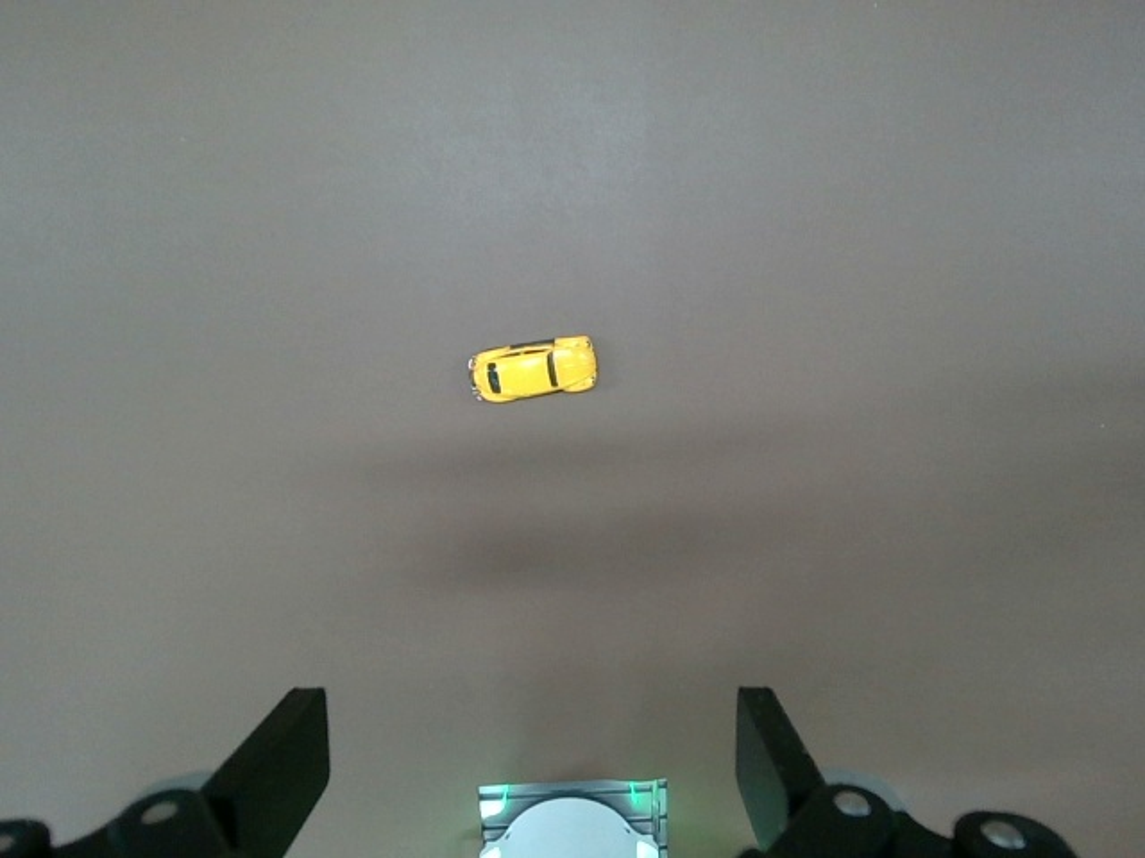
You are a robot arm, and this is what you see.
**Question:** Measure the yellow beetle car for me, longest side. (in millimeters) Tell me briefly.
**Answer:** The object referred to as the yellow beetle car is roughly 107 mm long.

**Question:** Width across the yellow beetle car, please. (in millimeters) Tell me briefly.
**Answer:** The real width of the yellow beetle car is roughly 48 mm.

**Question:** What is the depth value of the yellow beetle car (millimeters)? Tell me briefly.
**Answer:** The z-distance from the camera to the yellow beetle car is 580 mm.

